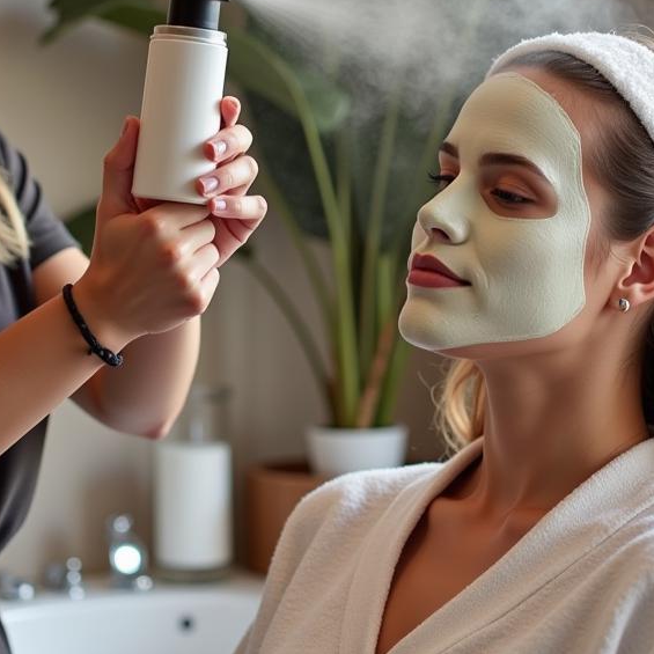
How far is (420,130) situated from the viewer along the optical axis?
263 cm

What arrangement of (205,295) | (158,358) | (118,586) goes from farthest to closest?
(118,586) → (158,358) → (205,295)

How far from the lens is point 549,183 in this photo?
1.27 metres

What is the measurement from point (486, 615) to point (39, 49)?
5.42 ft

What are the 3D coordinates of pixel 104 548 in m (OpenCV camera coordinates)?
(-0.40, 0.40, 2.73)

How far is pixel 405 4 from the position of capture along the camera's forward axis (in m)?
2.53

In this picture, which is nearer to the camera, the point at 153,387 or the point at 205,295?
the point at 205,295

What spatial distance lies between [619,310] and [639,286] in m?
0.03

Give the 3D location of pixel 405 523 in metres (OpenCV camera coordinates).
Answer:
(0.07, 0.18, 1.39)

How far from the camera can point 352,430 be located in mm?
2640

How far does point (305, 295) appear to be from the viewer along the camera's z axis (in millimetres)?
2901

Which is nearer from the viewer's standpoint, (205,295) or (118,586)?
(205,295)

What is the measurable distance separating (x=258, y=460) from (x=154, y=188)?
1.80 metres

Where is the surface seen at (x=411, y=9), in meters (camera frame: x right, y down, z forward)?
(0.15, -0.55, 2.54)

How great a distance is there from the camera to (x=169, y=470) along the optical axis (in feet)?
8.62

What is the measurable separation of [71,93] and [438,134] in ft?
2.16

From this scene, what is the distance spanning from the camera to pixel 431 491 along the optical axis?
4.67 feet

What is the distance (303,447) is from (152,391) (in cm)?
140

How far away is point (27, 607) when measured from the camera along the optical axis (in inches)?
97.6

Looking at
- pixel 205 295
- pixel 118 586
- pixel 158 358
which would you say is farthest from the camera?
pixel 118 586

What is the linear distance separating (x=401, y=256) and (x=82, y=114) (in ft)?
2.11

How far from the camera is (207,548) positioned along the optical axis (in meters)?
2.64

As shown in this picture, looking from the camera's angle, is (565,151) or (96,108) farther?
(96,108)
